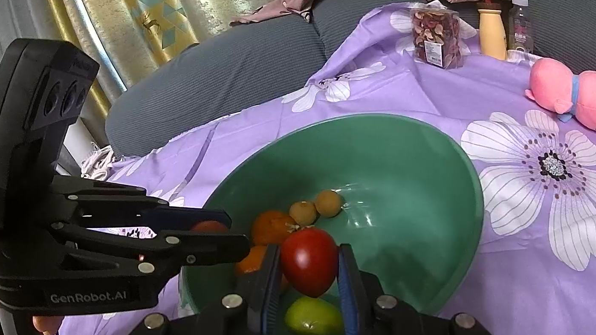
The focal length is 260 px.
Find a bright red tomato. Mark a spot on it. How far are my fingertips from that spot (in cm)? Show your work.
Where the fingertips would meet: at (313, 258), depth ≈ 12.9 cm
Bright red tomato: at (308, 254), depth ≈ 10.6 cm
Forward = object depth - fingertip depth = 10.6 - 12.9 = -2.3 cm
Right of the fingertips ≈ -0.2 cm
Down from the fingertips ≈ -0.8 cm
Total distance = √(forward² + right² + down²) = √((-2.3)² + (-0.2)² + (-0.8)²) = 2.4 cm
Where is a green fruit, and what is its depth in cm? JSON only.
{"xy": [313, 320], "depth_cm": 14.9}
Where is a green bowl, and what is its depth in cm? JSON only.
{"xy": [410, 220], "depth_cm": 20.9}
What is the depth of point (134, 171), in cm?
58.0
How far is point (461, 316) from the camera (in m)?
0.065
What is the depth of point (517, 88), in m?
0.328
